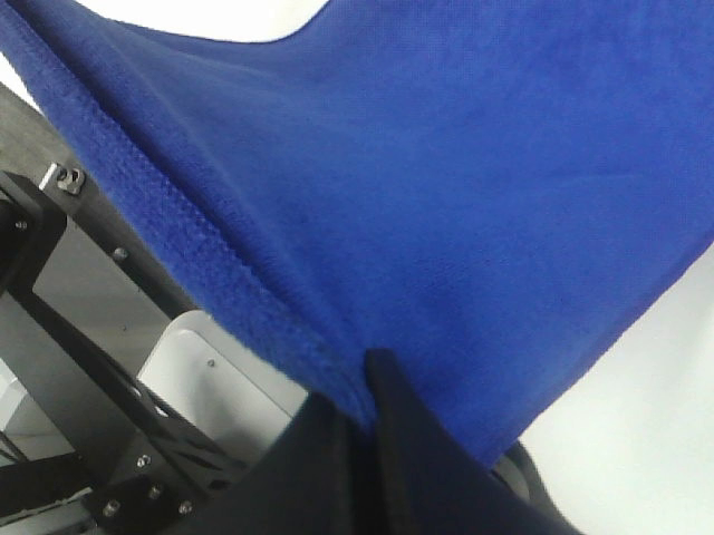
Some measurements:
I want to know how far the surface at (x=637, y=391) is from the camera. 33.3 cm
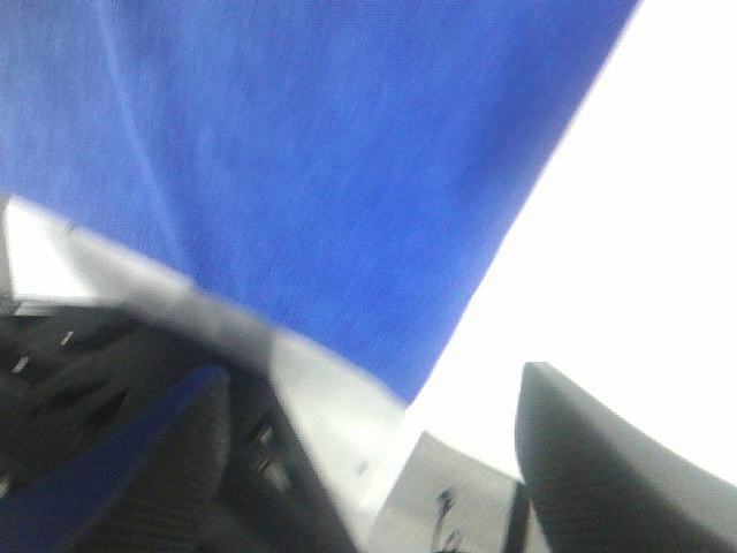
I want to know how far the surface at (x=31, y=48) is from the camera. 22.1 cm
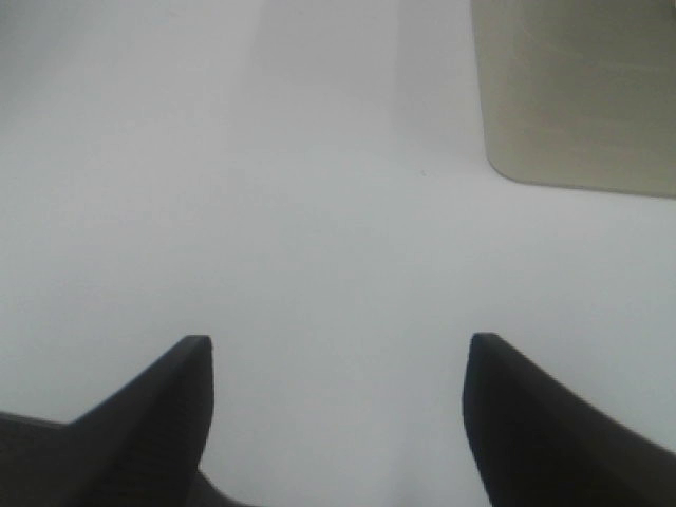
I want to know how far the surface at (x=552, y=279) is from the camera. 40.8 cm
